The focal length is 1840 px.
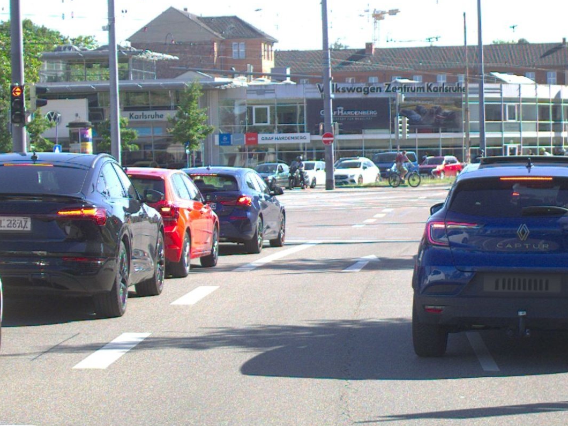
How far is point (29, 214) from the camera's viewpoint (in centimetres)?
1735

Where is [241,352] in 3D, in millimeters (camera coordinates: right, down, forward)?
(-343, 1129, 14912)

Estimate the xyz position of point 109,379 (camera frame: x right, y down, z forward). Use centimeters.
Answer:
(-125, 118, 1314)

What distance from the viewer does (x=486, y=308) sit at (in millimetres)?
13713

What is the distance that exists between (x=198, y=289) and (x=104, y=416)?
1069cm

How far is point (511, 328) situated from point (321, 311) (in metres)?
5.20

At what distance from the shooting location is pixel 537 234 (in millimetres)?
13609

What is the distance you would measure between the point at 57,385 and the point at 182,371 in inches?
47.2

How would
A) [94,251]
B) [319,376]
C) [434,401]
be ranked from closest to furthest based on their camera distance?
[434,401] < [319,376] < [94,251]

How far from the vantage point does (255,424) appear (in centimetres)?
1094

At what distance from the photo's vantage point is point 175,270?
69.0 feet

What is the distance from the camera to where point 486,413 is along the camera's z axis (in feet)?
37.7

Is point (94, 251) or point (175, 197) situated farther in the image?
point (175, 197)

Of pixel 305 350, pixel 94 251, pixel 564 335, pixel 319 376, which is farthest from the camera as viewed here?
pixel 94 251

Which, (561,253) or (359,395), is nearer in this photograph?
(359,395)

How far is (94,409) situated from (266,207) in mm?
18838

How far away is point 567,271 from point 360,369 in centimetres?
173

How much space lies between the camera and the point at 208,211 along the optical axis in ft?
80.7

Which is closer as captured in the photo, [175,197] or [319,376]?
[319,376]

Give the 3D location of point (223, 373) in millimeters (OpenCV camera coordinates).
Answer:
(-450, 1176, 13544)

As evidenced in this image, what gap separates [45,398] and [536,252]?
3.92m

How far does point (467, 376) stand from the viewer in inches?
527

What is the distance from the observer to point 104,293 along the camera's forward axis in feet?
58.9
